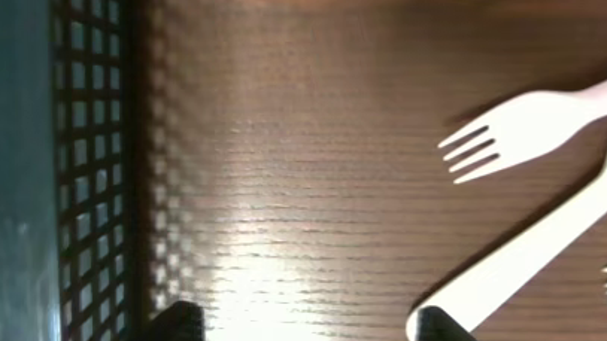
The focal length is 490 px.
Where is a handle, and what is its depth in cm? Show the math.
Pixel: (475, 294)
Edges: (501, 246), (527, 280)
Span in pixels = √((527 − 501)² + (280 − 246)²) = 43 px
Real span ≈ 1.9 cm
Distance from the camera = focal length × real span ÷ span in pixels = 490 × 1.9 ÷ 43 = 21.7 cm
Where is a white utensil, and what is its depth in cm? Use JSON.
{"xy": [527, 127], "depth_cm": 19.6}
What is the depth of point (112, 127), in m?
0.193
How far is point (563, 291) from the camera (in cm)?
20.5
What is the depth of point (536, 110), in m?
0.194
